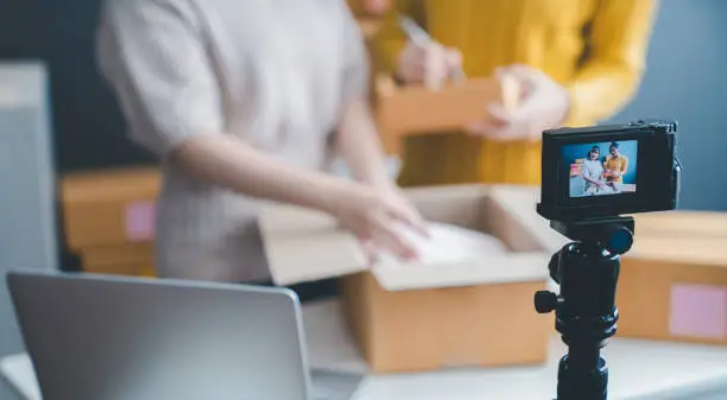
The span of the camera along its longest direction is 0.1 meters.
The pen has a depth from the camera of 1.8 meters.
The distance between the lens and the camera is 1.2 meters.
